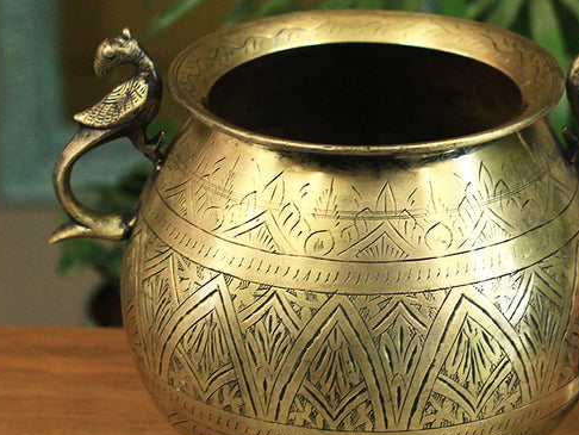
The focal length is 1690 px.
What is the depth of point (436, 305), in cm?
80.5
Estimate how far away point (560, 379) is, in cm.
84.9
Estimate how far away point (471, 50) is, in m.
0.937
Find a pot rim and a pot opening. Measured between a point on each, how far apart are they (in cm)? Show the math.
Pot rim: pixel (368, 28), depth ≈ 95.2 cm
Pot opening: pixel (363, 94), depth ≈ 97.5 cm
Gap across the image ≈ 3.7 cm
Depth gap = 97.5 - 95.2 = 2.3 cm
Total distance = sqrt(gap across the image^2 + depth gap^2) = sqrt(3.7^2 + 2.3^2) = 4.4 cm
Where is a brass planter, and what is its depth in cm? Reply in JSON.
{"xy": [363, 246], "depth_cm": 80.4}
